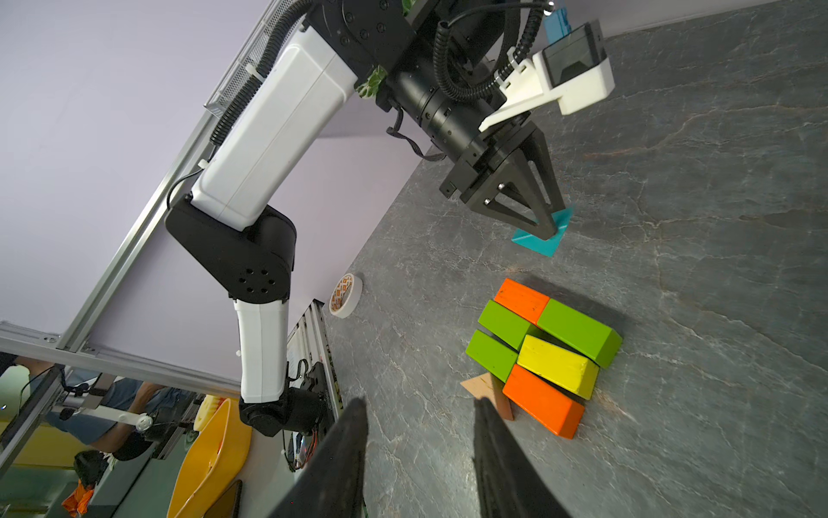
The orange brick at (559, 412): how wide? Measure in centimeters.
2.9
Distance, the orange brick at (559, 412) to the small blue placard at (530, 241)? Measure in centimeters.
13.8
